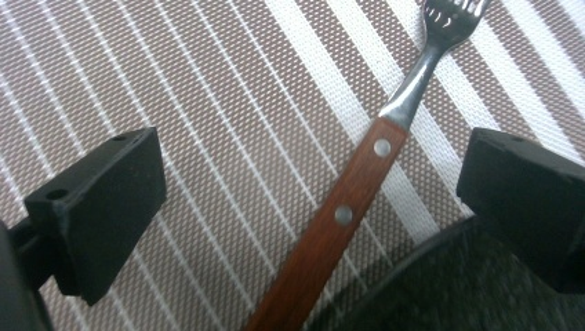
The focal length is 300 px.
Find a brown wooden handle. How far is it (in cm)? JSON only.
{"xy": [287, 304], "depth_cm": 8.3}
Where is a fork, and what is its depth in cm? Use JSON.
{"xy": [451, 17], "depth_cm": 11.8}
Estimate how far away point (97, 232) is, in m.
0.062
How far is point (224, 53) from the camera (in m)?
0.114
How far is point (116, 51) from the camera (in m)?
0.110
